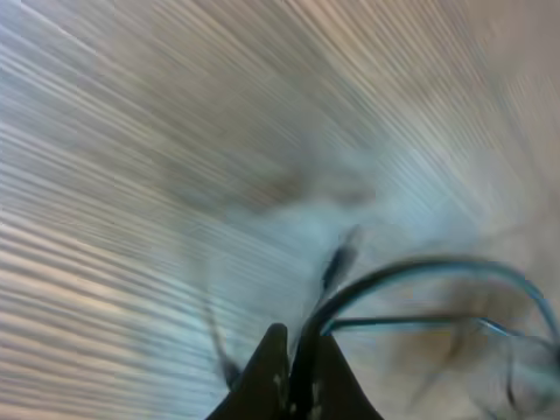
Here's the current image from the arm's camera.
Prompt: How far does the camera sit from pixel (399, 180) (centimetres)?
Response: 20.2

Prompt: Given pixel (125, 223) and pixel (141, 392), return the one farther from the camera.
Response: pixel (141, 392)

Prompt: If you stretched a string from pixel (100, 238) straight to pixel (77, 239), how long would it be (centimetres)?
Response: 0.8

Prompt: How far from the camera would you say pixel (77, 239) is (centimetres)?
Response: 15.3

Prompt: closest to cam between pixel (321, 238) and pixel (527, 197)?
Response: pixel (321, 238)

Prompt: How far off is pixel (100, 238) from whoever took this picture (centimetres)?
Response: 15.6

